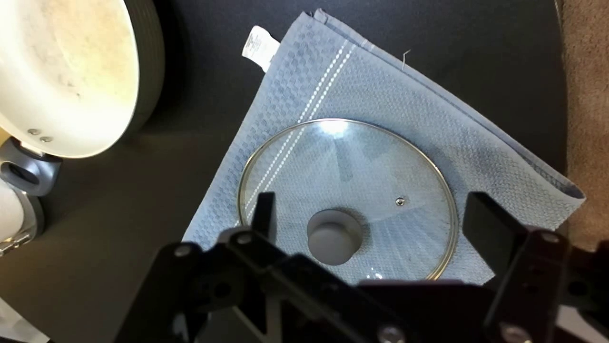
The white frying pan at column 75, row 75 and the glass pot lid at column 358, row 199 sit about 391mm from each other.
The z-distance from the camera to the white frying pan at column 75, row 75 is 446mm.
